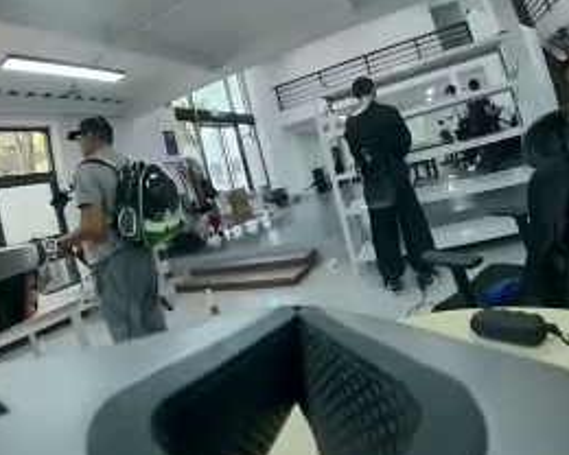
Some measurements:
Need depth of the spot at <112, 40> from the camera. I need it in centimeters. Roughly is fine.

248

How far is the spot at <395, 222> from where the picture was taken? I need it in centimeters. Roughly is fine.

256

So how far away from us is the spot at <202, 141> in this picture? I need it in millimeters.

5511

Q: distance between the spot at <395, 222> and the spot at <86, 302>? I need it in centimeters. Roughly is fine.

379

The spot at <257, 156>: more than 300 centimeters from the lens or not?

yes

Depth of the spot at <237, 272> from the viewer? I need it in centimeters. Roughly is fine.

434

